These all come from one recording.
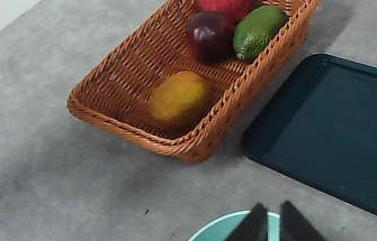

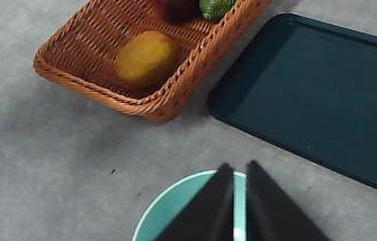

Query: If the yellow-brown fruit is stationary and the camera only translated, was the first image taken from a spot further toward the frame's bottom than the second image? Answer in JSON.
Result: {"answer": "no"}
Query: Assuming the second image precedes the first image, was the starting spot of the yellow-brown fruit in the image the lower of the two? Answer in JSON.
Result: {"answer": "no"}
